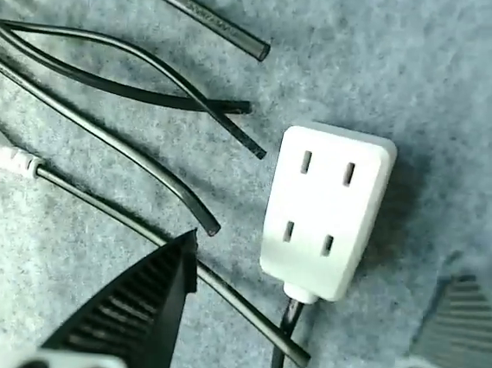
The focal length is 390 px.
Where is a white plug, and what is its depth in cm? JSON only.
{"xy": [333, 170], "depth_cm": 10.2}
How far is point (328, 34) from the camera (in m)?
0.12
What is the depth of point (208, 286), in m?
0.15
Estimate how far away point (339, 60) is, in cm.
11.6
